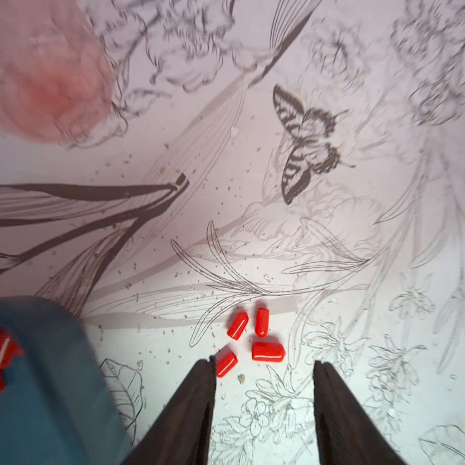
Input: Tell me the sideways offset of the storage box at pixel x=26, y=402 relative to the end effector. Answer in mm.
Output: left by 146 millimeters
Input: How much further along its pointing direction must the tool tip go to reach the level of the storage box at pixel x=26, y=402? Answer in mm.
Output: 35 millimeters
